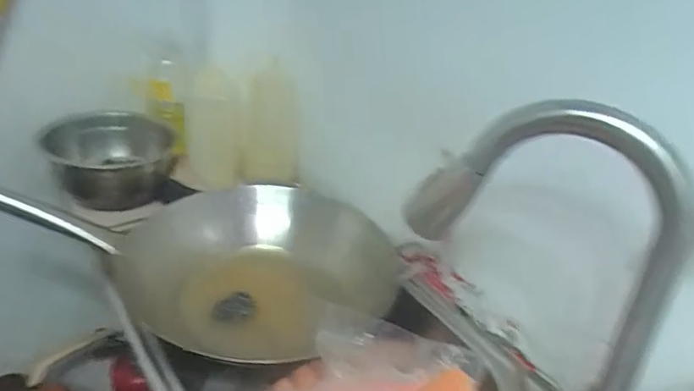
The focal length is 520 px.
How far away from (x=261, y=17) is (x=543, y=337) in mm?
551

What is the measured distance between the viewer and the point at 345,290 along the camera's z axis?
0.812 m

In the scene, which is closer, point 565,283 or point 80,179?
point 565,283

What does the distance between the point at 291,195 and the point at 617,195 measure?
1.680ft

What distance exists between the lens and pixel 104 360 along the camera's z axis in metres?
1.121

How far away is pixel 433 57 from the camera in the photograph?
0.418m

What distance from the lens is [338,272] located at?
2.709 feet

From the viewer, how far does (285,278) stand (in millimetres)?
804

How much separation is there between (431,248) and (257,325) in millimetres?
286

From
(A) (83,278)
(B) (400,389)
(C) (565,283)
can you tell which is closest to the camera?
(B) (400,389)

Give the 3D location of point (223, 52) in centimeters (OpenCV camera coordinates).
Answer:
(-17.5, -20.4, 73.2)

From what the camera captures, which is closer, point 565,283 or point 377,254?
point 565,283

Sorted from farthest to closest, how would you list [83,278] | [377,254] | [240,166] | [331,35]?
[83,278], [240,166], [377,254], [331,35]

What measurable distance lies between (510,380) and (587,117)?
0.400 m

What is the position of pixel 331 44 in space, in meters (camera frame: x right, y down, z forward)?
(-0.014, -0.136, 0.462)

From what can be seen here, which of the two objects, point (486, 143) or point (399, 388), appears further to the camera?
point (486, 143)

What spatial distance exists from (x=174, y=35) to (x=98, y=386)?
2.672 ft

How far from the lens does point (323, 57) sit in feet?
1.657

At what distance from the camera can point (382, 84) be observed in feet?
1.653

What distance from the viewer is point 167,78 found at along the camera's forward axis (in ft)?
2.894

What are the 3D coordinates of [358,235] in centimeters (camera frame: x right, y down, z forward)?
(1.8, 6.4, 82.1)

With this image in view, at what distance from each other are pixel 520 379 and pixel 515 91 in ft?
1.175

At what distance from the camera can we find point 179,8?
78.3 cm
